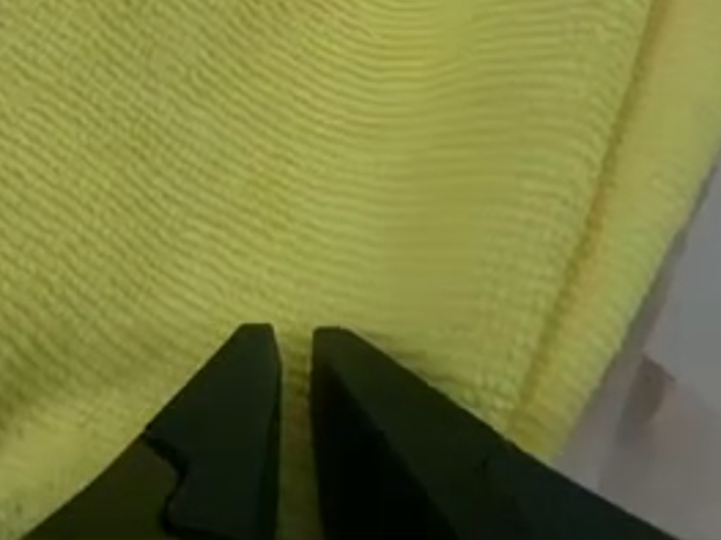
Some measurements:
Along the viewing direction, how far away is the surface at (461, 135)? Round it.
about 5 inches
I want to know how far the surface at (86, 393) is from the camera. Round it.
about 4 inches
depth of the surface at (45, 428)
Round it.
about 4 inches
